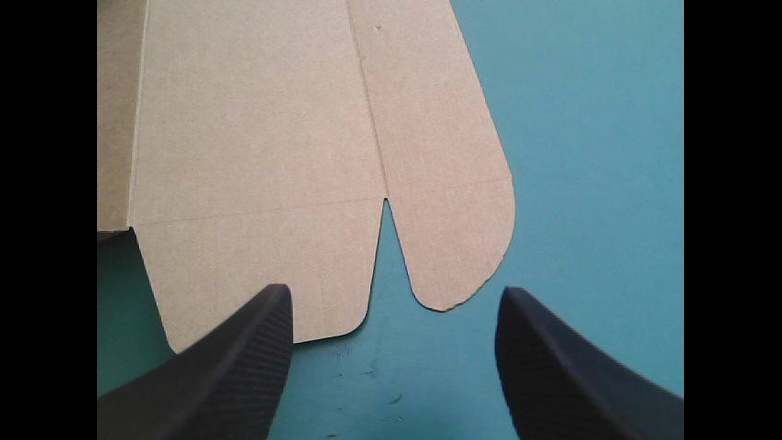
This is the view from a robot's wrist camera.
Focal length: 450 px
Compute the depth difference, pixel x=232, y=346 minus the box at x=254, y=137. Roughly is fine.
About -277 mm
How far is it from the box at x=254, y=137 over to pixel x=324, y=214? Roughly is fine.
About 90 mm
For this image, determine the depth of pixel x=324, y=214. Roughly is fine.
About 334 mm
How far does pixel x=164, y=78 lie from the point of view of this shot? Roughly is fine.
About 388 mm
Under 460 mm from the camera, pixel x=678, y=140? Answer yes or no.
Yes
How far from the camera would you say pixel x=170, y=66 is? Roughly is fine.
About 395 mm
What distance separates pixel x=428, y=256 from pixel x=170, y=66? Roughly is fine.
About 277 mm
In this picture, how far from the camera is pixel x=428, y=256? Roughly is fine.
About 323 mm
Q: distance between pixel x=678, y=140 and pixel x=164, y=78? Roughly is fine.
About 427 mm
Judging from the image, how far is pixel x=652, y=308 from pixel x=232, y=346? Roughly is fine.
About 304 mm
